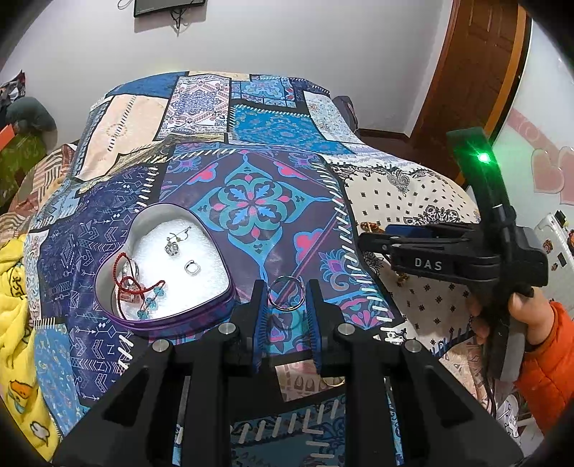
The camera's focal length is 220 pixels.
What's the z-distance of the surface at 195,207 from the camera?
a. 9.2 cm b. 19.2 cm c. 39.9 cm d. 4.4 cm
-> b
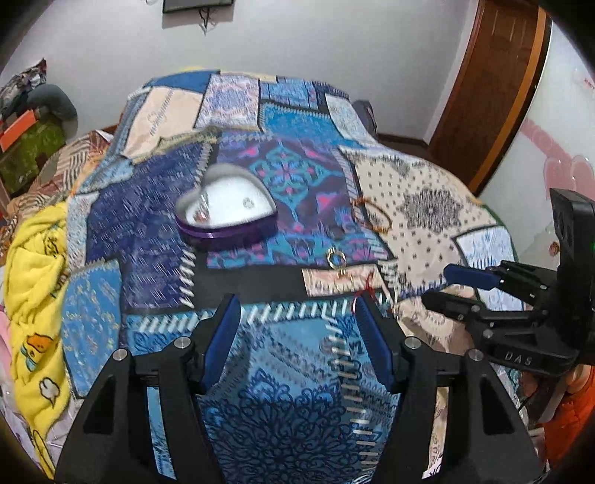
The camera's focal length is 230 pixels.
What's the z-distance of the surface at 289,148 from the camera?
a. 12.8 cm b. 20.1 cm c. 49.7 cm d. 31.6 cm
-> d
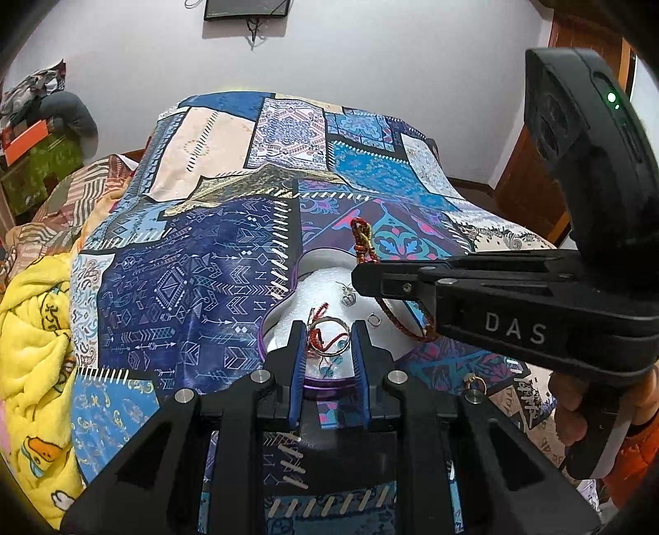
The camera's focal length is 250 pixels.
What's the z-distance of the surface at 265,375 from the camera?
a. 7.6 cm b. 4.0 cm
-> a
